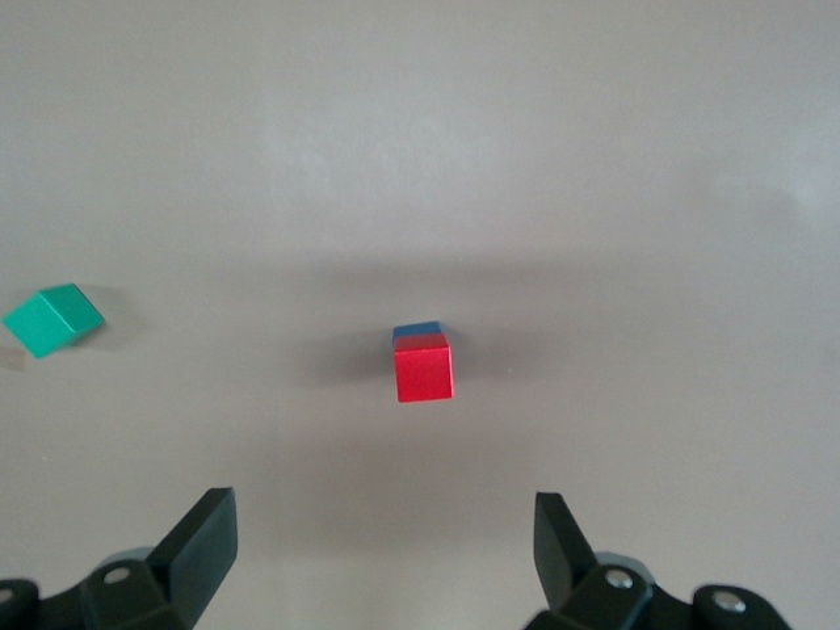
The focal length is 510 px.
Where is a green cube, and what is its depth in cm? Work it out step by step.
Location: (51, 319)
Edge pixels: (33, 294), (71, 344)
Span in pixels = √((71 − 33)² + (344 − 294)²) = 63 px
Actual span ≈ 5.6 cm
Distance = focal length × actual span ÷ span in pixels = 510 × 5.6 ÷ 63 = 45.3 cm
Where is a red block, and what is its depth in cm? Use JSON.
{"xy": [424, 365], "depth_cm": 44.6}
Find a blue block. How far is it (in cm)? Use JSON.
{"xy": [418, 330], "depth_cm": 51.1}
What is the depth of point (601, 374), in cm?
56.0
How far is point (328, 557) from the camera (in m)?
0.60
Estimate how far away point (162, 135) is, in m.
0.48
